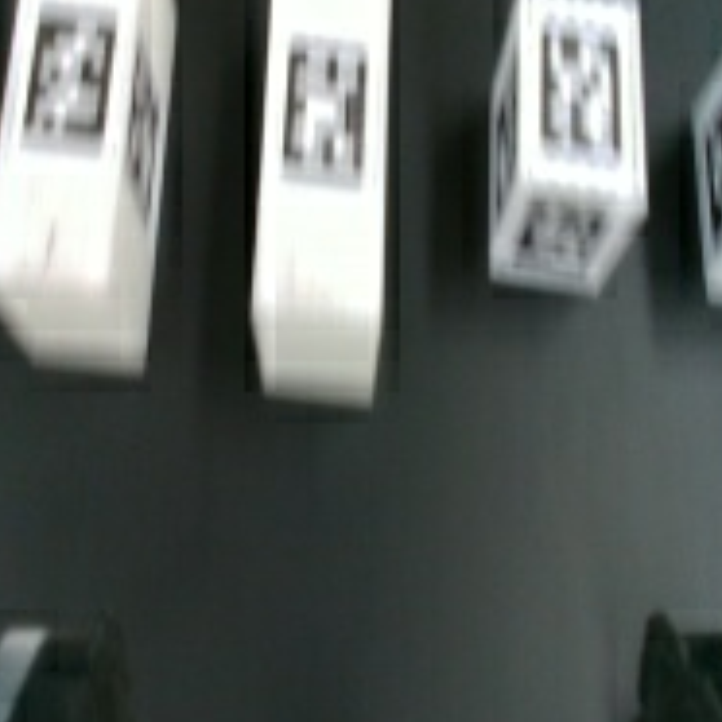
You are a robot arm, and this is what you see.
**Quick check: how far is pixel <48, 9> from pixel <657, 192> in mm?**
170

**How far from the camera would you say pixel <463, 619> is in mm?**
159

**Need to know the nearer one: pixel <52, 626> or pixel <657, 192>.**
pixel <52, 626>

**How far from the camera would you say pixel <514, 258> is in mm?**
172

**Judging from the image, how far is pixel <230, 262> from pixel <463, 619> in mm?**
84

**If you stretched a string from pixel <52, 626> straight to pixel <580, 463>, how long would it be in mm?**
140

